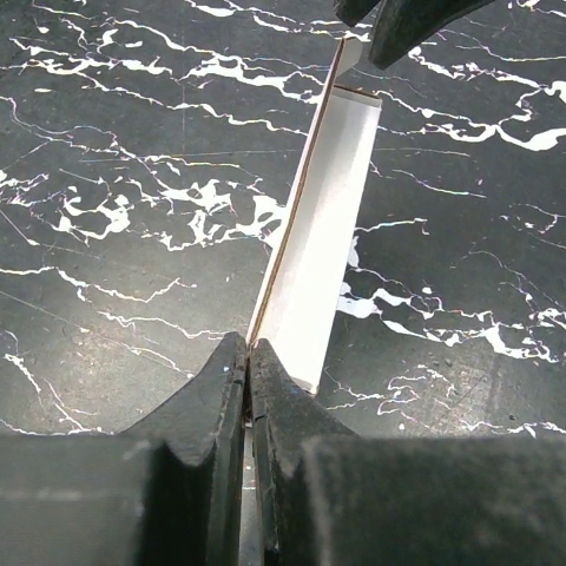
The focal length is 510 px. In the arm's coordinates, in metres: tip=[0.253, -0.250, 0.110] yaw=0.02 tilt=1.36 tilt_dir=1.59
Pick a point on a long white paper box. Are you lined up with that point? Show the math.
Long white paper box: at (301, 283)
Where the gripper would land if lowered straight down: (253, 423)
Gap right in the picture ≈ 0.018 m
Gap up in the picture ≈ 0.029 m
Picture right, in the arm's axes = (cos(yaw), sin(yaw)) = (cos(0.02), sin(0.02)) = (1.000, 0.020)
Picture up, in the arm's axes = (-sin(yaw), cos(yaw)) = (-0.020, 1.000)
Move = gap right · picture right + gap up · picture up = 0.018 · (1.000, 0.020) + 0.029 · (-0.020, 1.000) = (0.017, 0.029) m
Target = tip + move = (0.253, -0.250) + (0.017, 0.029) = (0.270, -0.221) m
Distance to move = √(0.017² + 0.029²) = 0.034 m
Lined up (within 0.02 m)? 0.034 ≥ 0.02, so no
